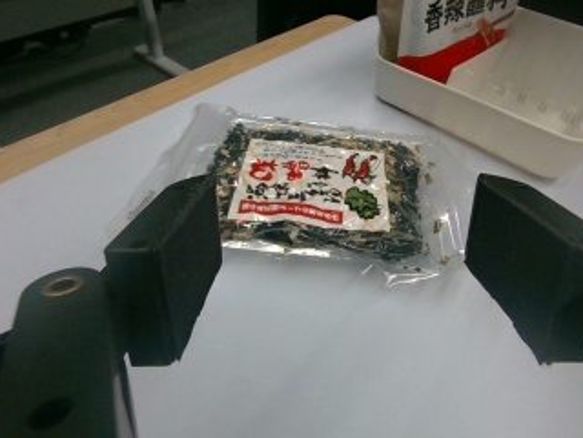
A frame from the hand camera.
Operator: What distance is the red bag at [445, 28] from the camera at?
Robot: 37.1 cm
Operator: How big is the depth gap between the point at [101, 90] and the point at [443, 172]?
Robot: 132.8 cm
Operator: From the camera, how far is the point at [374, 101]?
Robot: 43.8 cm
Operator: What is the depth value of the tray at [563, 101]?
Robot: 40.9 cm
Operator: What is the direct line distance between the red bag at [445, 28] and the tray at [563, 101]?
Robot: 16.4 cm
